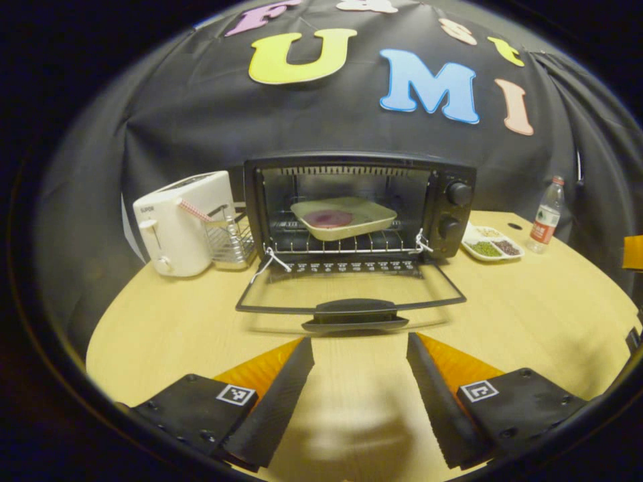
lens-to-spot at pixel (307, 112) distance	524 millimeters
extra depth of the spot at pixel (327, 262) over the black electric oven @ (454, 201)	84 millimeters
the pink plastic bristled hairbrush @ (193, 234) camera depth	no pink plastic bristled hairbrush in view
